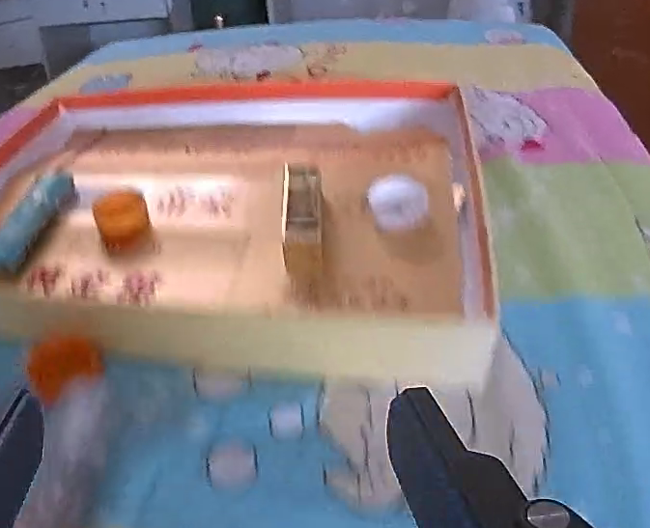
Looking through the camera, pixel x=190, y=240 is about 300 mm away.
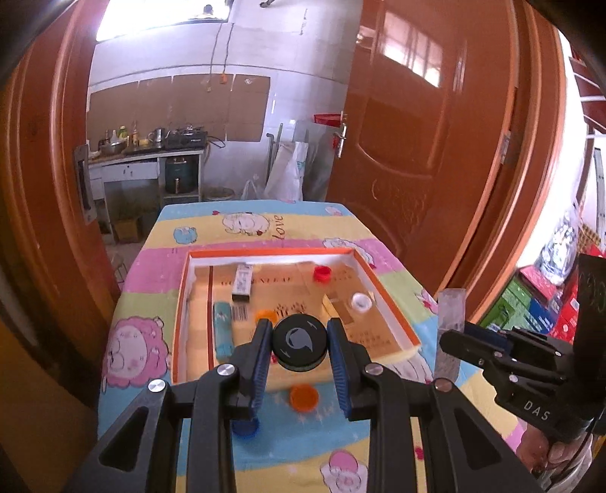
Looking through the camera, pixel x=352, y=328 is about 313 mm away.
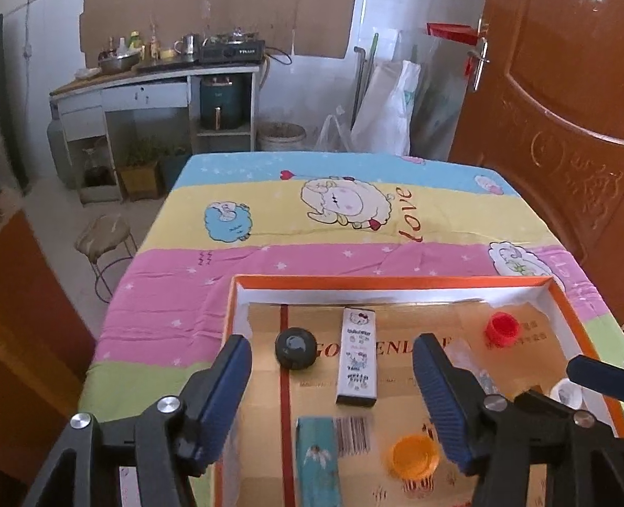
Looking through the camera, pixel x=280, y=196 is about 384 mm away.
